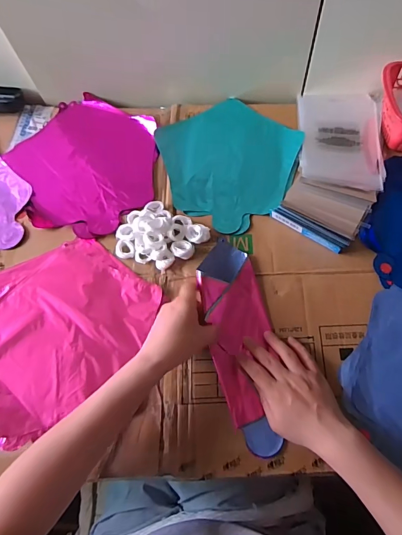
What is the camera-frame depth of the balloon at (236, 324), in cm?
46.0
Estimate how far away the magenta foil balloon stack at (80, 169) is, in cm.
56.3
